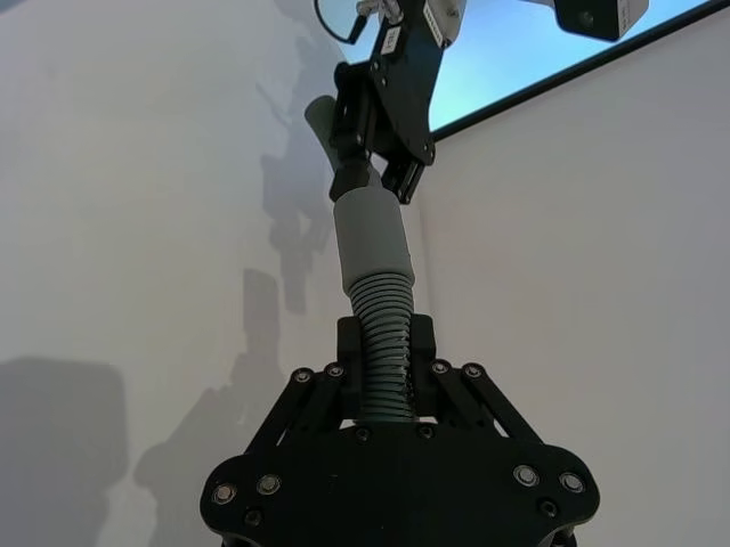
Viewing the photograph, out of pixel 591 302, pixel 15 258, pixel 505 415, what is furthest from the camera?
pixel 591 302

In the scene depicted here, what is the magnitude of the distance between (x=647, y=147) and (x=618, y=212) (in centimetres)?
9.9

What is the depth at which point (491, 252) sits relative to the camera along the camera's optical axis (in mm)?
653

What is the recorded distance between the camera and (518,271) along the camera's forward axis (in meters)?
0.620

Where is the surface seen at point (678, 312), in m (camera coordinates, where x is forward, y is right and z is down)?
(0.497, 0.348, 0.044)

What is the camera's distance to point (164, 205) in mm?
283

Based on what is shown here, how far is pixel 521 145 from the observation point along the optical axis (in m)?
0.693

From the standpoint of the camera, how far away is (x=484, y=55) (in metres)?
0.769

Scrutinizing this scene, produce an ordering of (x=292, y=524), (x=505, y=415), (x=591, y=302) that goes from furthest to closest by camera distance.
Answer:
1. (x=591, y=302)
2. (x=505, y=415)
3. (x=292, y=524)

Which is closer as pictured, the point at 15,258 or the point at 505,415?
the point at 505,415

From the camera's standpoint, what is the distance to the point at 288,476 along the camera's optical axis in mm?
110

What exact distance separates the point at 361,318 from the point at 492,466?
7.4 cm

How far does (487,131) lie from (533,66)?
13.6 cm

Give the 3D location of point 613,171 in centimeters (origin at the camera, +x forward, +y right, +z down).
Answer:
(59.6, 32.9, -13.7)

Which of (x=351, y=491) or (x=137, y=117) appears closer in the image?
(x=351, y=491)

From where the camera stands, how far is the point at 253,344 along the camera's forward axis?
1.053 feet

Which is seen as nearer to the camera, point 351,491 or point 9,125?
point 351,491

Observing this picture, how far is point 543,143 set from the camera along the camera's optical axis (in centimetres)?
67.5

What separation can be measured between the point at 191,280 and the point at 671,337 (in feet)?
1.635

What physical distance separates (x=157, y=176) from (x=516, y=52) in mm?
678

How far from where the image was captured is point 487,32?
2.479 feet

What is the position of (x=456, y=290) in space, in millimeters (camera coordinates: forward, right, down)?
(662, 132, 25)

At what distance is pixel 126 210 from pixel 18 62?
8.9 centimetres
